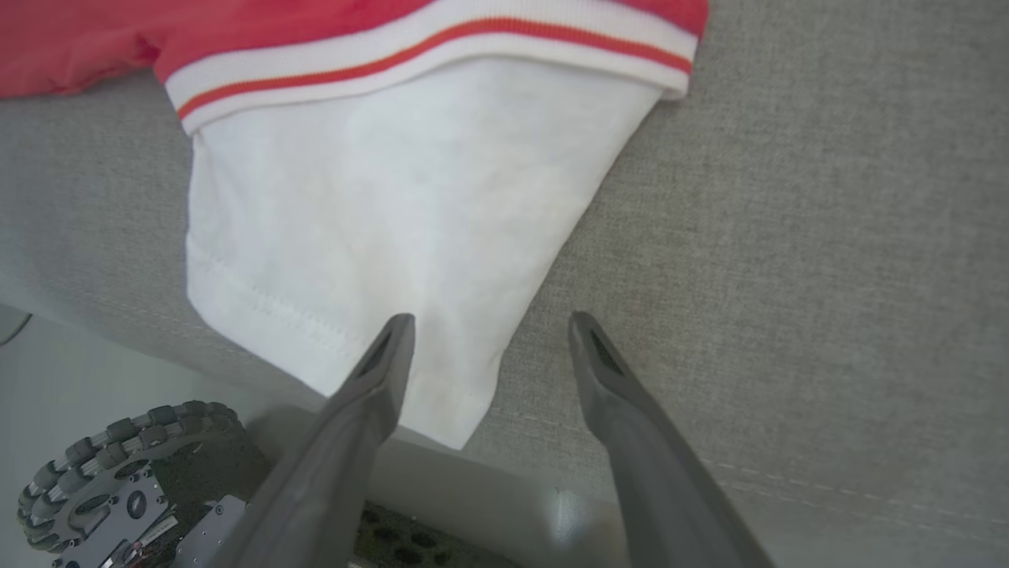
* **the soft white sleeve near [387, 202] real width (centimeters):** 9.5
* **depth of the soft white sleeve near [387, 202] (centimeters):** 10.7
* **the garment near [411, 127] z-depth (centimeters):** 10.0
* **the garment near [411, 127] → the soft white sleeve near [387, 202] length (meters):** 0.021
